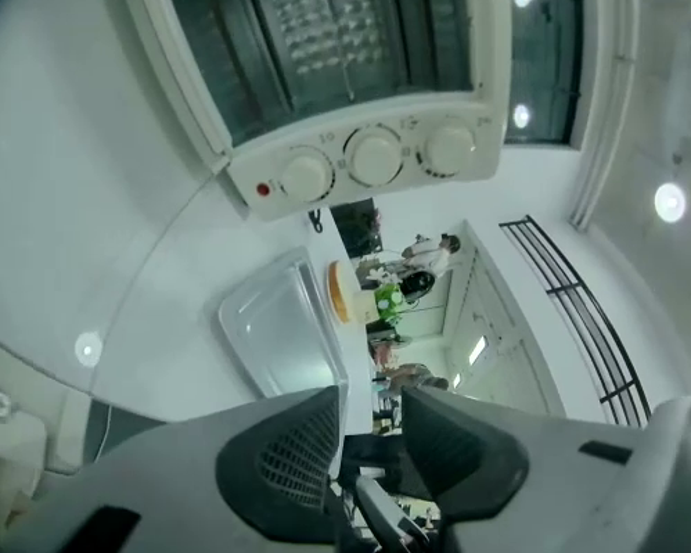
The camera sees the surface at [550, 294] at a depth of one hundred ninety-seven centimetres.
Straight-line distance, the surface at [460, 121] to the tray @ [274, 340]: twenty-eight centimetres.
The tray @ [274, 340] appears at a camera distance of twenty-four centimetres.
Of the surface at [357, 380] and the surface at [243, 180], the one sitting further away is the surface at [357, 380].
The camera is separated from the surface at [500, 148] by fourteen centimetres.
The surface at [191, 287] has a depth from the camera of fourteen centimetres.
